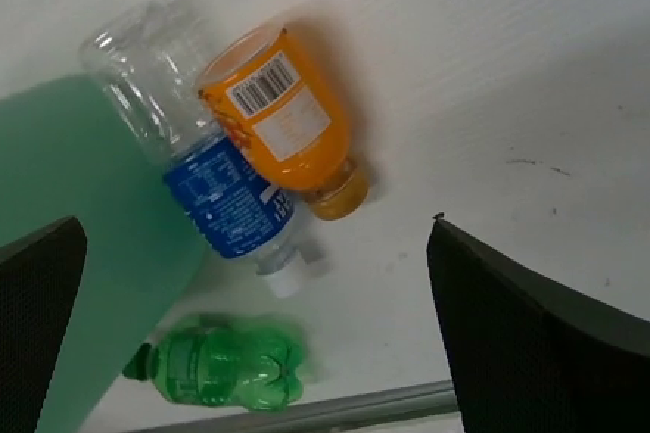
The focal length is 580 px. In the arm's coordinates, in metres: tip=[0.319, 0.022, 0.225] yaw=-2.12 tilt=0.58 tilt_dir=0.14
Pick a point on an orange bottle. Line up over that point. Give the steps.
Orange bottle: at (264, 89)
Going straight down, the gripper lands at: (416, 39)
Error right in the image ≈ -0.064 m
Error up in the image ≈ -0.017 m
Image right, in the arm's axes = (cos(yaw), sin(yaw)) = (cos(-2.12), sin(-2.12)) = (-0.522, -0.853)
Image up, in the arm's axes = (-sin(yaw), cos(yaw)) = (0.853, -0.522)
Move = error right × image right + error up × image up = -0.064 × (-0.522, -0.853) + (-0.017) × (0.853, -0.522) = (0.019, 0.063) m
New position = tip + move = (0.319, 0.022) + (0.019, 0.063) = (0.338, 0.085) m
Length of the move = √(0.019² + 0.063²) = 0.066 m
Lined up to begin with (within 0.02 m)? 0.066 ≥ 0.02, so no
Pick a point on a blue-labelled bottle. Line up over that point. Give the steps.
Blue-labelled bottle: at (149, 55)
Going straight down, the gripper lands at: (416, 39)
Error right in the image ≈ -0.181 m
Error up in the image ≈ -0.029 m
Image right, in the arm's axes = (cos(yaw), sin(yaw)) = (cos(-2.12), sin(-2.12)) = (-0.522, -0.853)
Image up, in the arm's axes = (-sin(yaw), cos(yaw)) = (0.853, -0.522)
Move = error right × image right + error up × image up = -0.181 × (-0.522, -0.853) + (-0.029) × (0.853, -0.522) = (0.070, 0.170) m
New position = tip + move = (0.319, 0.022) + (0.070, 0.170) = (0.389, 0.192) m
Length of the move = √(0.070² + 0.170²) = 0.184 m
Lined up to begin with (within 0.02 m)? 0.184 ≥ 0.02, so no
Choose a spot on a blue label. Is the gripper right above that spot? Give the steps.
Blue label: at (235, 206)
Going straight down, the gripper lands at: (416, 39)
Error right in the image ≈ -0.087 m
Error up in the image ≈ -0.097 m
Image right, in the arm's axes = (cos(yaw), sin(yaw)) = (cos(-2.12), sin(-2.12)) = (-0.522, -0.853)
Image up, in the arm's axes = (-sin(yaw), cos(yaw)) = (0.853, -0.522)
Move = error right × image right + error up × image up = -0.087 × (-0.522, -0.853) + (-0.097) × (0.853, -0.522) = (-0.037, 0.125) m
New position = tip + move = (0.319, 0.022) + (-0.037, 0.125) = (0.282, 0.147) m
Length of the move = √((-0.037)² + 0.125²) = 0.130 m
Lined up (within 0.02 m)? 0.130 ≥ 0.02, so no
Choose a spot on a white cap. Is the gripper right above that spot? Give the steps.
White cap: at (289, 277)
Going straight down, the gripper lands at: (416, 39)
Error right in the image ≈ -0.059 m
Error up in the image ≈ -0.155 m
Image right, in the arm's axes = (cos(yaw), sin(yaw)) = (cos(-2.12), sin(-2.12)) = (-0.522, -0.853)
Image up, in the arm's axes = (-sin(yaw), cos(yaw)) = (0.853, -0.522)
Move = error right × image right + error up × image up = -0.059 × (-0.522, -0.853) + (-0.155) × (0.853, -0.522) = (-0.101, 0.131) m
New position = tip + move = (0.319, 0.022) + (-0.101, 0.131) = (0.218, 0.153) m
Length of the move = √((-0.101)² + 0.131²) = 0.165 m
Lined up (within 0.02 m)? 0.165 ≥ 0.02, so no
